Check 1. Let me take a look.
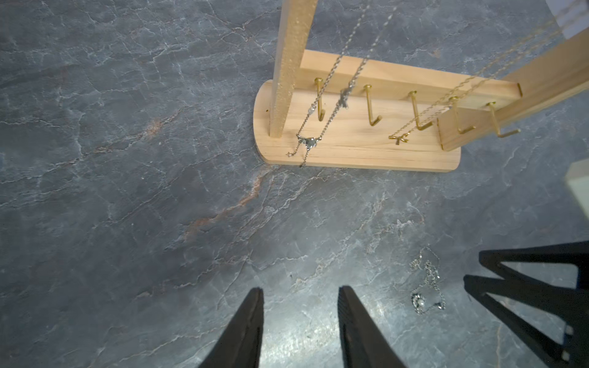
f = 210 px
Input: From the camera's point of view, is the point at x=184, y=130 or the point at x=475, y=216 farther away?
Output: point at x=475, y=216
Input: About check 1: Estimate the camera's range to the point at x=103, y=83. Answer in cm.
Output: 20.5
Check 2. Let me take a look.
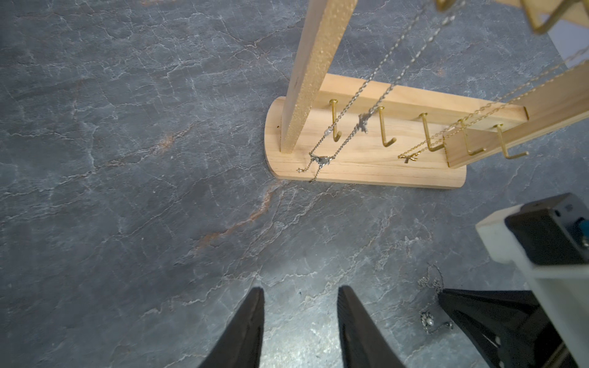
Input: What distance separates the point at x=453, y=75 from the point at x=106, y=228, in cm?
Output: 47.2
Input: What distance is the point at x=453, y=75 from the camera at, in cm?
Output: 32.0
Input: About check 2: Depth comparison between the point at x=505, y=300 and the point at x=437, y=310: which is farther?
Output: point at x=437, y=310
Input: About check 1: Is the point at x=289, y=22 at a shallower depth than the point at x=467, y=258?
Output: yes
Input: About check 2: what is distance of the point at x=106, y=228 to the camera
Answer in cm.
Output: 17.9
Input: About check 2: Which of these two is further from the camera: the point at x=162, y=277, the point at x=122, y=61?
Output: point at x=122, y=61
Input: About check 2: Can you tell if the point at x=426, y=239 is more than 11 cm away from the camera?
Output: yes
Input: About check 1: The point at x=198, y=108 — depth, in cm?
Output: 21.8
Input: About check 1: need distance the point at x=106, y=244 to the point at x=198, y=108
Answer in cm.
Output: 14.2
